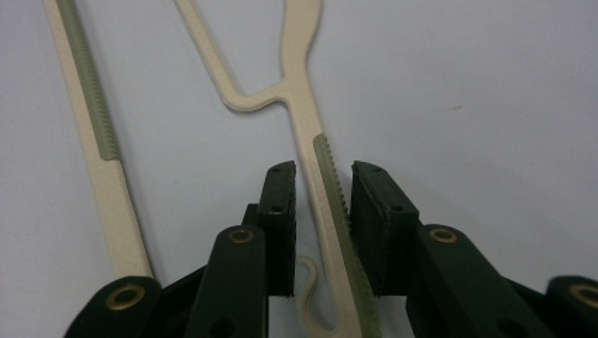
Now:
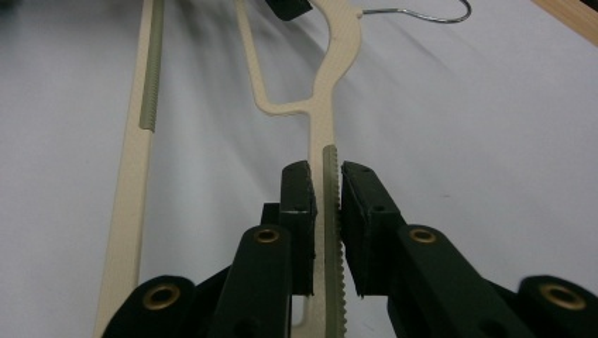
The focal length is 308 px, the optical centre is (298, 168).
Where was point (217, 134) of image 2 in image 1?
[112, 97]
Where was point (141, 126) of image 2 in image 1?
moved
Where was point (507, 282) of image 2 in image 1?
[575, 213]
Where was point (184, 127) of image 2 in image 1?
[65, 99]
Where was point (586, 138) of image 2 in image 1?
out of view
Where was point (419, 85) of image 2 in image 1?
out of view
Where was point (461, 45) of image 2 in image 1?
out of view
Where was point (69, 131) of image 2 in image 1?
out of view
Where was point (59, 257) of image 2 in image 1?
out of view
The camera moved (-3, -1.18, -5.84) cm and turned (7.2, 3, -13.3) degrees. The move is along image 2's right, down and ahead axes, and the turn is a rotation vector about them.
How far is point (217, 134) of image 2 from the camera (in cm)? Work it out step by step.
Match in image 1: (112, 97)
Lens distortion: small
With the camera's turn undone = (112, 97) rotated by (-7.2, -3, 13.3) degrees = (113, 92)
Shift in x = 113 - 217 = -104 px
Pixels from centre = 113 - 298 = -185 px
Depth = (focal length * move right - pixels from centre * move ahead) / shift = (308 * (-3) - (-185) * (-5.84)) / (-104) = (-924 - 1080.4) / (-104) = -2004.4 / (-104) = 19.3 cm
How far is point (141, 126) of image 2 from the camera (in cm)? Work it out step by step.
Match in image 1: it moved, so can't triangulate
Estimated depth ≈ 11.8 cm
